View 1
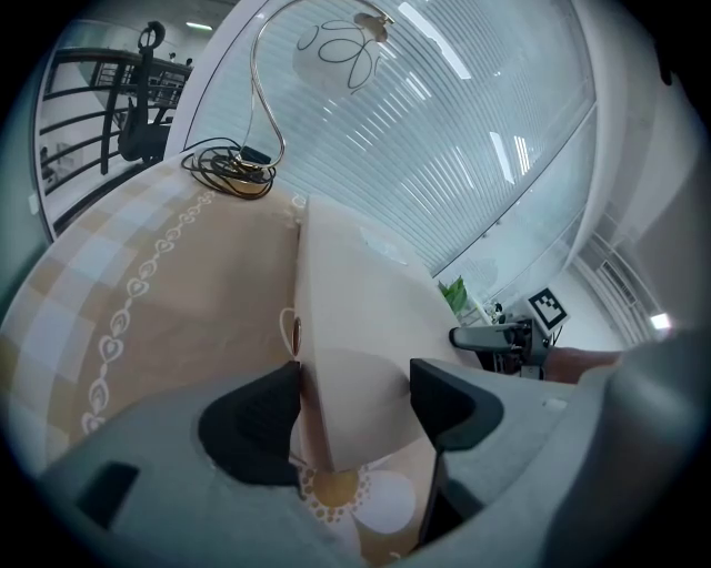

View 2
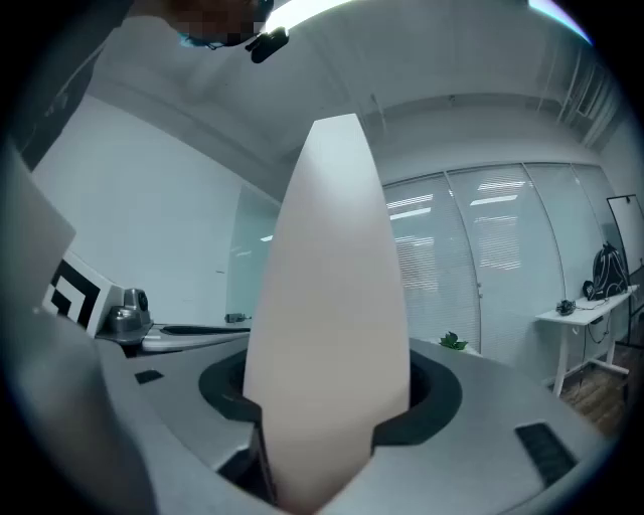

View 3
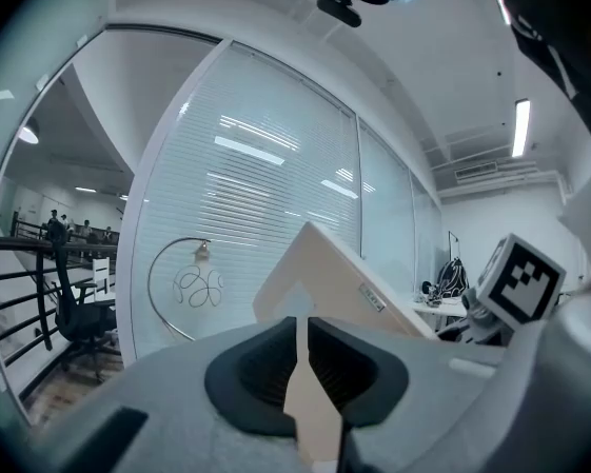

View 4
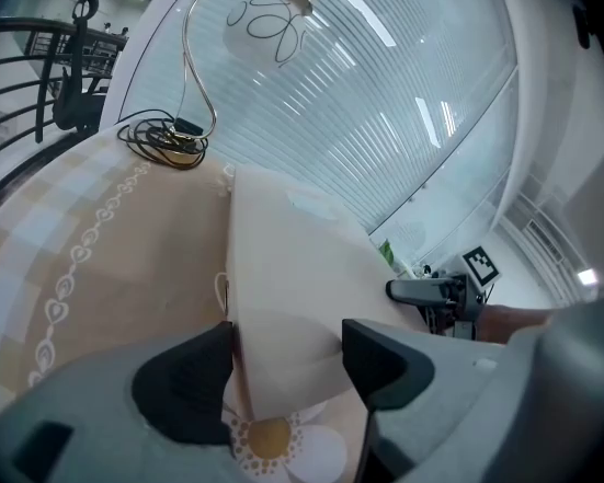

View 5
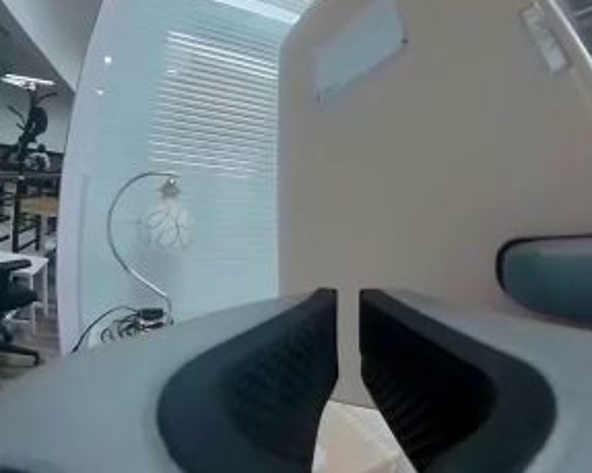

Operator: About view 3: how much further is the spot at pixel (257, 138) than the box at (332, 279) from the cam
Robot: 0.461 metres
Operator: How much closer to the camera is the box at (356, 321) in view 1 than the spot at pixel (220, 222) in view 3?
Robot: 0.452 metres
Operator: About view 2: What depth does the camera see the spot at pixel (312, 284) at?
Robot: 0.069 metres
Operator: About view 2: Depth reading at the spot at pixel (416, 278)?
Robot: 1.292 metres
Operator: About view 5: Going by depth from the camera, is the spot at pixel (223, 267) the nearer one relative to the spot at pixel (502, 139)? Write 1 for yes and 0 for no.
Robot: 0
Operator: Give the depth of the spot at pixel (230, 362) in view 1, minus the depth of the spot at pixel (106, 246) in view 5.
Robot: -0.722 metres
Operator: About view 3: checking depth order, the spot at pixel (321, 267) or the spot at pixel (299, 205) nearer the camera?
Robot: the spot at pixel (321, 267)
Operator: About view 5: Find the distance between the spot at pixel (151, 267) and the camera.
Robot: 0.892 metres
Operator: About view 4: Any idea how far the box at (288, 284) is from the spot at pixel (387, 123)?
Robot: 0.651 metres
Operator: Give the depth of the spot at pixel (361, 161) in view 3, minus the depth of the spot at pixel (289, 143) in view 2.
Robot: -0.892 metres
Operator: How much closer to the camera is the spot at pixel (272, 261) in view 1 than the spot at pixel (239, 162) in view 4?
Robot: 0.237 metres
